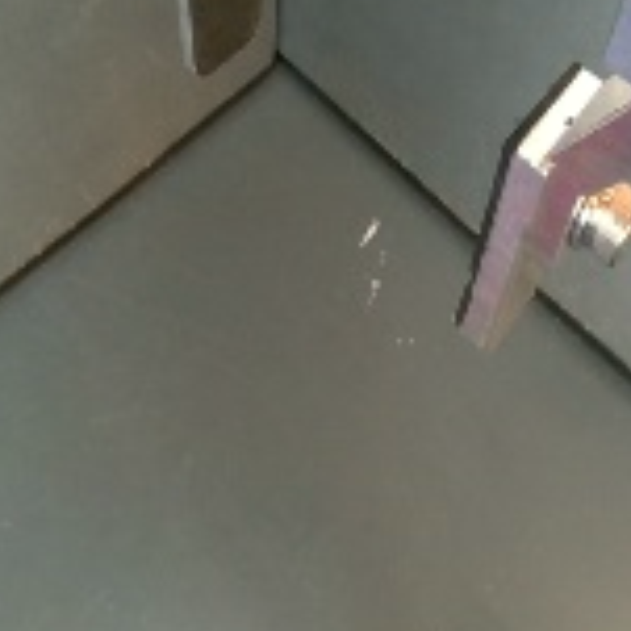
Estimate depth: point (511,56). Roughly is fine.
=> That's 33 centimetres.
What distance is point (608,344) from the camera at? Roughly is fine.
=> The camera is 33 centimetres from point (608,344).
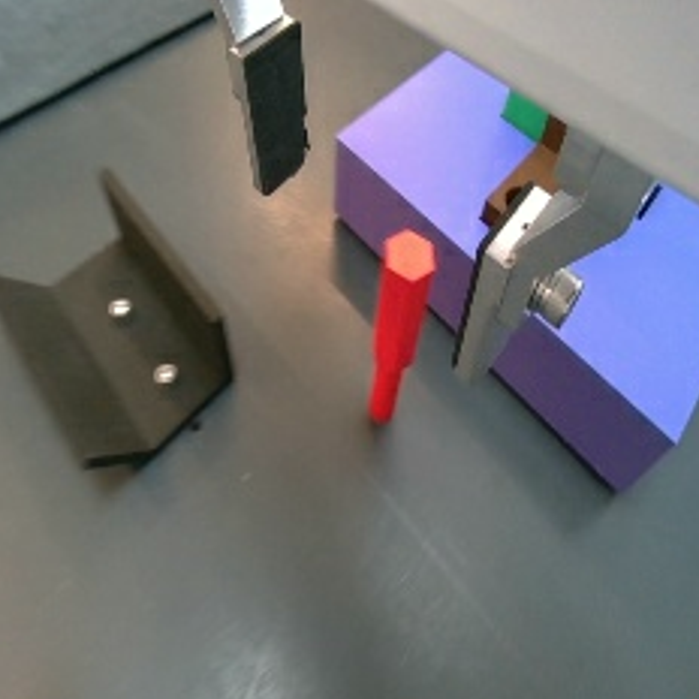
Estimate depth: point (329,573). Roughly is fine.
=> That's 24 centimetres.
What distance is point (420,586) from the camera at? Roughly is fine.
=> The camera is 24 centimetres from point (420,586).
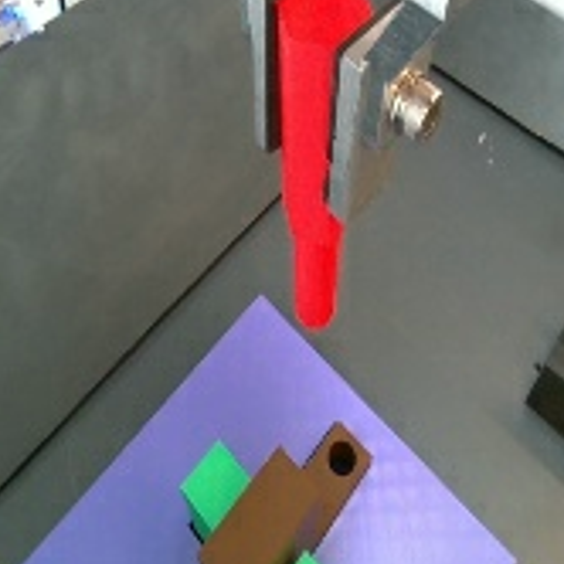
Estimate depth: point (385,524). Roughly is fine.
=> That's 35 centimetres.
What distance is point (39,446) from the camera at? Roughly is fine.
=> The camera is 43 centimetres from point (39,446).
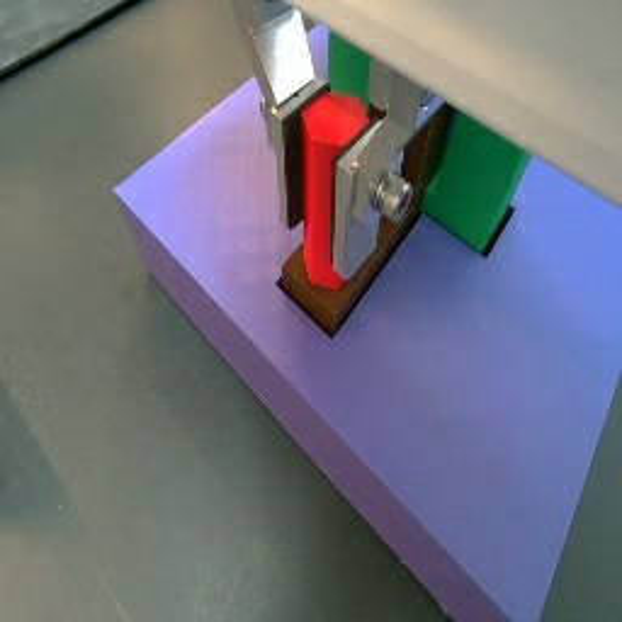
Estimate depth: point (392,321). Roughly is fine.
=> That's 16 centimetres.
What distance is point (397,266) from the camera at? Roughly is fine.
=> The camera is 18 centimetres from point (397,266).
